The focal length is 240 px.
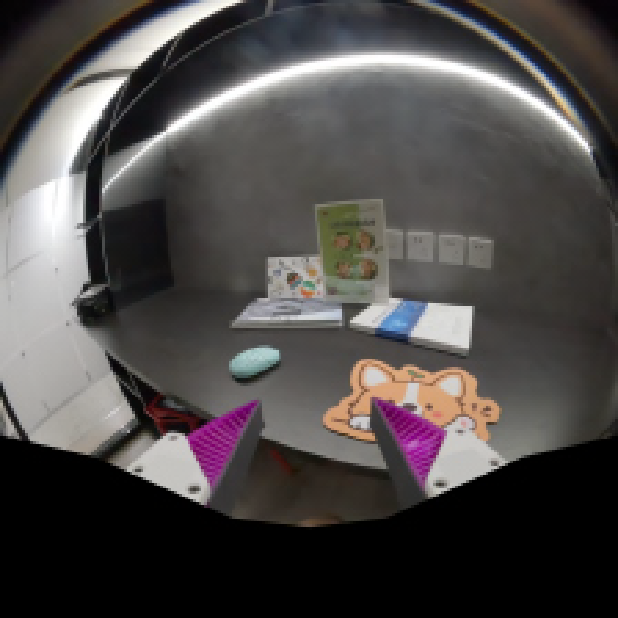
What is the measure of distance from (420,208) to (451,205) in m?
0.102

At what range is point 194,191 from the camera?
0.953m

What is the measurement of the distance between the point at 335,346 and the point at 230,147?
0.903 m

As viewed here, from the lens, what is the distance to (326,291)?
77.9cm

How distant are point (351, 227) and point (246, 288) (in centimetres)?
53.2

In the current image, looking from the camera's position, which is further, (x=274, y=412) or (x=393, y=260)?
(x=393, y=260)

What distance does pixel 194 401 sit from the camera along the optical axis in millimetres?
363

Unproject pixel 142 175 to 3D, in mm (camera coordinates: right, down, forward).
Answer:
(-862, -685, 860)

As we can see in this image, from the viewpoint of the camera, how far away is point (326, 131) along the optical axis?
2.162 ft

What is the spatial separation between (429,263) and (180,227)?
112.7 cm

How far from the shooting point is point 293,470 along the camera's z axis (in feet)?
3.617

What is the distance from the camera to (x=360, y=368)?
436mm

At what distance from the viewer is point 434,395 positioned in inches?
13.23

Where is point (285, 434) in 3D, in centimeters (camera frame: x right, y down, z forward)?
(-3.3, 17.4, 30.1)

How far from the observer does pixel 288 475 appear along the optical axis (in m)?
1.092

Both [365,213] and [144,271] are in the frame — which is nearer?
[365,213]

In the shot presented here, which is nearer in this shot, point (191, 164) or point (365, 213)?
point (365, 213)

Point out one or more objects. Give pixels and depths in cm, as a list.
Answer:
- flat booklet (291, 280): 84.5 cm
- pale teal mouse (255, 362): 43.5 cm
- dark grey table (304, 346): 53.7 cm
- orange cartoon-shaped mouse mat (415, 404): 32.5 cm
- dark monitor (125, 263): 88.2 cm
- picture book (351, 246): 69.5 cm
